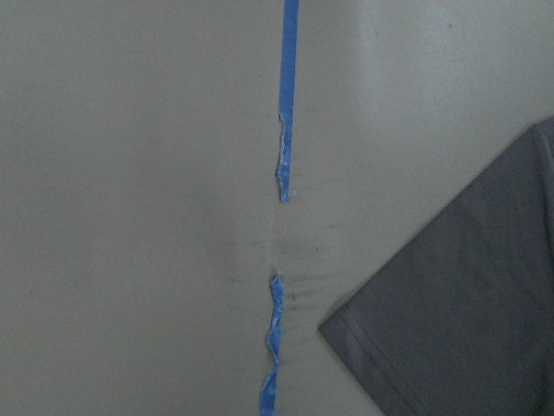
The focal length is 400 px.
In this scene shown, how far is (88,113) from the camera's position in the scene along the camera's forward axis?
0.254 meters

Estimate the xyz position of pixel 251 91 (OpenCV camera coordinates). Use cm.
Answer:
(-1.7, -8.0, 27.1)

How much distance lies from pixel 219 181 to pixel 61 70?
122mm

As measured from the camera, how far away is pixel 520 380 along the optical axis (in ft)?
0.882

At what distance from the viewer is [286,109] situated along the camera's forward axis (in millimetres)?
273

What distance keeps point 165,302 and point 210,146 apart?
102 mm

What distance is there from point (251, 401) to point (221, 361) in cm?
3.0

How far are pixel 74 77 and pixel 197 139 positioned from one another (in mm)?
86

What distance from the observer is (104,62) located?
0.260m

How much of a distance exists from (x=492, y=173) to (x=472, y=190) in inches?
0.81

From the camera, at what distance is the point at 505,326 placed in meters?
0.274

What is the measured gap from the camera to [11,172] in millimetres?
243

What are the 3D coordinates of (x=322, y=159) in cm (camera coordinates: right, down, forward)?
(3.0, -3.4, 27.2)

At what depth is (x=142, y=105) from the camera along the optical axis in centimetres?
25.9

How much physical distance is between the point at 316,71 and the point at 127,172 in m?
0.144

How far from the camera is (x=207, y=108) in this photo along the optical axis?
26.5 centimetres

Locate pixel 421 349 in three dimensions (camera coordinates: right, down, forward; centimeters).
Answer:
(9.4, 9.1, 26.4)

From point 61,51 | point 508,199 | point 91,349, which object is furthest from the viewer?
point 508,199

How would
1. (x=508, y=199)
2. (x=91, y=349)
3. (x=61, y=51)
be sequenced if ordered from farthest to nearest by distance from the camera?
(x=508, y=199)
(x=61, y=51)
(x=91, y=349)

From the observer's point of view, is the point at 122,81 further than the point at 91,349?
Yes

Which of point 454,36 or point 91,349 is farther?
point 454,36

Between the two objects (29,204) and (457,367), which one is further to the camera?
(457,367)

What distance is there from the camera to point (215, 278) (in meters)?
0.252
